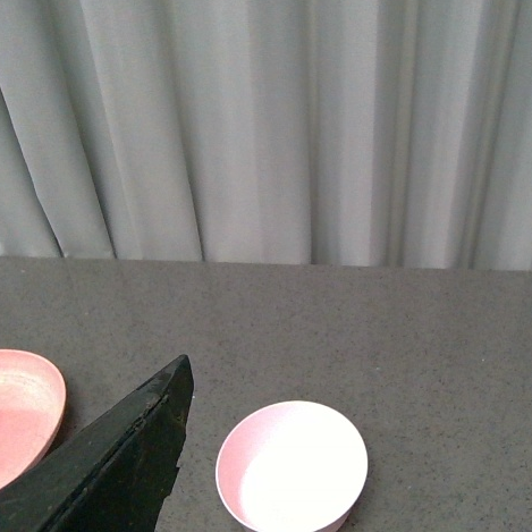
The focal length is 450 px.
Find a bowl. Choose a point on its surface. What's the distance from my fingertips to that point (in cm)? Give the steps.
Where the fingertips would meet: at (367, 366), depth ~ 10.0 cm
Bowl: at (292, 465), depth ~ 41.1 cm
Forward = object depth - fingertip depth = 41.1 - 10.0 = 31.1 cm
Right of the fingertips ~ -4.4 cm
Down from the fingertips ~ 16.1 cm
Straight-line distance = sqrt(forward**2 + right**2 + down**2) = sqrt(31.1**2 + (-4.4)**2 + 16.1**2) = 35.3 cm
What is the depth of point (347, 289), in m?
0.657
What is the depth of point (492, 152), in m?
0.660
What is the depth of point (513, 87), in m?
0.611
